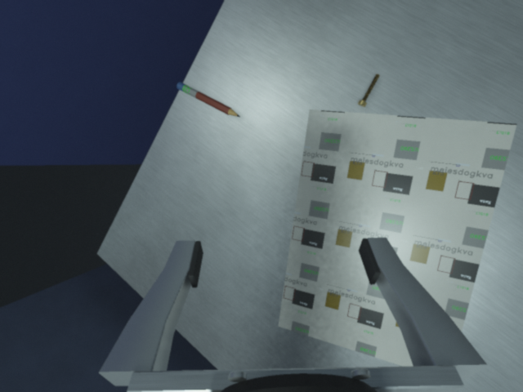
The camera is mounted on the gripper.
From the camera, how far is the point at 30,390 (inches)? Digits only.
13.1

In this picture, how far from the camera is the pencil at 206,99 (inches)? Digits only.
14.5

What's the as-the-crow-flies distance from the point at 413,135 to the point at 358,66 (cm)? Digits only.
10.1

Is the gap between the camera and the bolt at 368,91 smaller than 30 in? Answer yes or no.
Yes.

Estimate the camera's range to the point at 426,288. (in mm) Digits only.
318

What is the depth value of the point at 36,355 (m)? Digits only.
0.366

